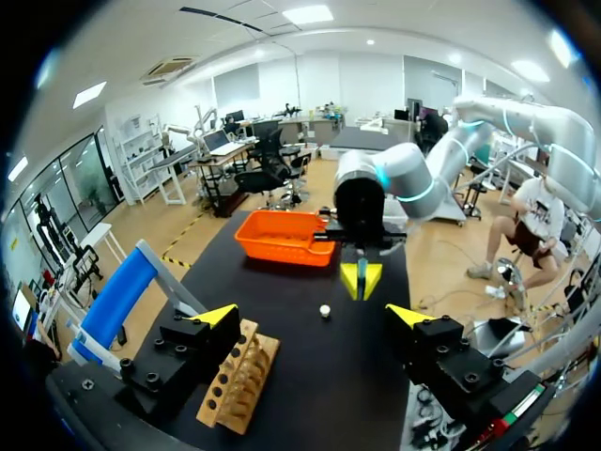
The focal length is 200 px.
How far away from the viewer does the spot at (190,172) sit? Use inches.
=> 155.8 inches
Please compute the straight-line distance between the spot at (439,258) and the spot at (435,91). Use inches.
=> 173.6 inches
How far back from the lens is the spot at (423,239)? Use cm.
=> 173.2 centimeters
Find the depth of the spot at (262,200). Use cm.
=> 251.0 centimeters
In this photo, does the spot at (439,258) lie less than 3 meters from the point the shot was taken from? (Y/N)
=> Y
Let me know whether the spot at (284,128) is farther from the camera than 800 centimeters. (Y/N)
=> N
